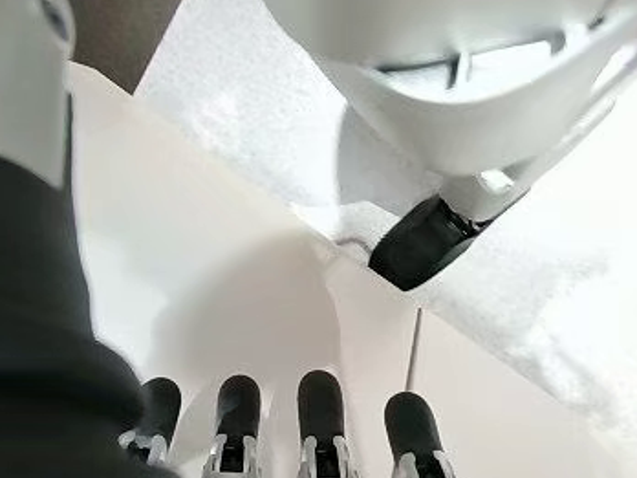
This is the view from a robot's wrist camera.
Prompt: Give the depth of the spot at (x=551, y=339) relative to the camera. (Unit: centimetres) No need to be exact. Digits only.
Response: 60

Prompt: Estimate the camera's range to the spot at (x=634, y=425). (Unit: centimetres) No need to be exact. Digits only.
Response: 59

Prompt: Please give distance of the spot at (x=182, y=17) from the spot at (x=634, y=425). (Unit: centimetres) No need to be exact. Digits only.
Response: 62

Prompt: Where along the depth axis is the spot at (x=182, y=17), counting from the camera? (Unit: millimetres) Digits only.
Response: 631

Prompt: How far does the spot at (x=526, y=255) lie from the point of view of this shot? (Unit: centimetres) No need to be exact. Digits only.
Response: 60

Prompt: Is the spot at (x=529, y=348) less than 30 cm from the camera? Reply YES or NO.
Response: NO

